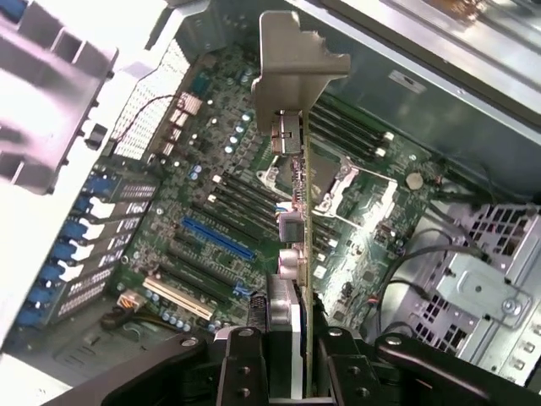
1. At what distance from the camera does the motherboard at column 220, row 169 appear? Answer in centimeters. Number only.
38
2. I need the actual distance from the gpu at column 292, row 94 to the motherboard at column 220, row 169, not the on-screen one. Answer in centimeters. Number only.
28
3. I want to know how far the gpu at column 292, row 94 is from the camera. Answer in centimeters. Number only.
11
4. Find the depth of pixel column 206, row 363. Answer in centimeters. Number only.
10
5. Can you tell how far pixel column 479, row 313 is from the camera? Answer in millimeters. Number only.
310
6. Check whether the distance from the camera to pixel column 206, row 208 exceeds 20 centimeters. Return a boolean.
true
